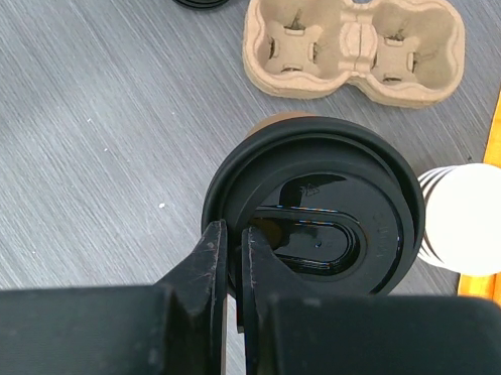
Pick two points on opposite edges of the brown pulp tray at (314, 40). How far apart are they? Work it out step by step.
True size: about 21.4 cm
Edges: (244, 32), (463, 53)
Apparent size = sqrt((463 - 244)^2 + (53 - 32)^2) = 220 px
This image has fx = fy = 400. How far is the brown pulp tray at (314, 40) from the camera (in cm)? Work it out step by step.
Distance from the camera = focal length * true size / apparent size = 400 * 21.4 / 220 = 38.9 cm
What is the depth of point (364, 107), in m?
0.435
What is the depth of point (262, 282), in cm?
8.7
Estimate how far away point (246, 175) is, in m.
0.145
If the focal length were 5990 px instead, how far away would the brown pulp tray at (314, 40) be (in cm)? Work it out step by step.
Distance from the camera = focal length * true size / apparent size = 5990 * 21.4 / 220 = 582.7 cm
